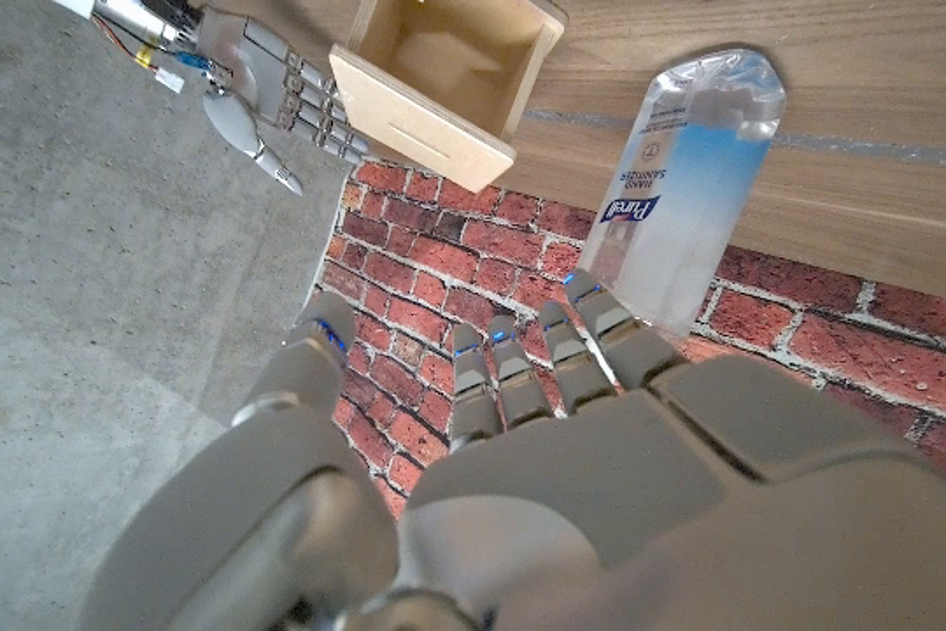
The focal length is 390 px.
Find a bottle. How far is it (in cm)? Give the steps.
Location: (684, 181)
Edge pixels: (623, 156), (742, 207)
Size in the image = sqrt((742 - 623)^2 + (207 - 156)^2) = 129 px
Real size ≈ 8.9 cm
Distance from the camera = focal length * real size / size in the image = 390 * 8.9 / 129 = 26.9 cm
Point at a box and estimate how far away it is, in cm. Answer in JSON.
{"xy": [445, 74], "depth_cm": 40.6}
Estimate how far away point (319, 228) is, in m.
1.03
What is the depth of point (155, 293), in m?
0.82
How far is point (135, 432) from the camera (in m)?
0.88
